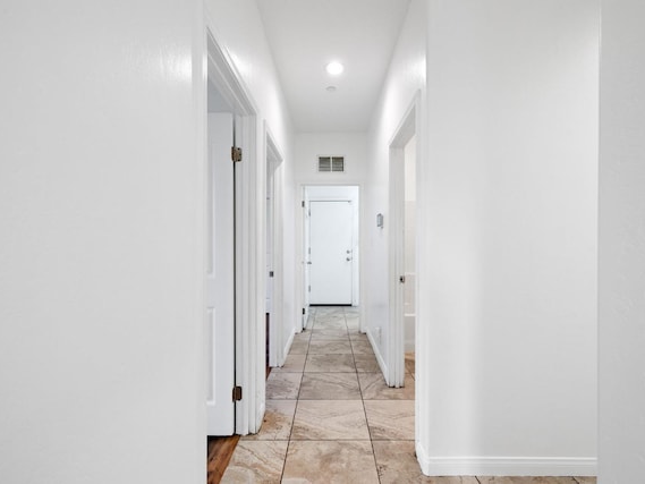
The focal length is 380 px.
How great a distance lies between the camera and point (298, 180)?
485 centimetres

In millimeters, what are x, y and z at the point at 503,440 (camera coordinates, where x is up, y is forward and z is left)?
(-1007, 1891, -921)

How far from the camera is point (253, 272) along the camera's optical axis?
2296mm

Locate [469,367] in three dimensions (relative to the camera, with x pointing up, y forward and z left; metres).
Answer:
(-0.64, 1.88, -0.74)

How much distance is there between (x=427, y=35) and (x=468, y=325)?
1466mm

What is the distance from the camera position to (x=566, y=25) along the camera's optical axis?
186 cm

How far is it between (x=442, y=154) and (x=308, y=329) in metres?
3.84

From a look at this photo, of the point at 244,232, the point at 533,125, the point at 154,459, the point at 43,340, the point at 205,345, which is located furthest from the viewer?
the point at 244,232

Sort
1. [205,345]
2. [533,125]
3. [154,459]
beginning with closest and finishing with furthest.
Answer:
[154,459]
[205,345]
[533,125]

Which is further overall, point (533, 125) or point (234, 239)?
point (234, 239)

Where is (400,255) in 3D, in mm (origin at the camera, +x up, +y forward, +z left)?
(-114, 3122, -653)

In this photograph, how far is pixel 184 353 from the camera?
1161 millimetres

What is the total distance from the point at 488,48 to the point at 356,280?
220 inches

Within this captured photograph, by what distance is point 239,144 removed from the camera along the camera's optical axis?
7.51ft

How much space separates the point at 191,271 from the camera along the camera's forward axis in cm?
122

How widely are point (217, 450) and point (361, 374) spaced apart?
5.23 feet

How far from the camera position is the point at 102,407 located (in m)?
0.75

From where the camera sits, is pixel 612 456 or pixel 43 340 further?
pixel 612 456

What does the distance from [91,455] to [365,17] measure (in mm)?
2641

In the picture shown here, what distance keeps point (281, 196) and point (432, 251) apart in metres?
2.19

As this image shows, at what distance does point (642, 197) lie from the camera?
0.66 m

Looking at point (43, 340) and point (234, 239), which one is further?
point (234, 239)

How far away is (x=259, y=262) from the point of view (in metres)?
2.40
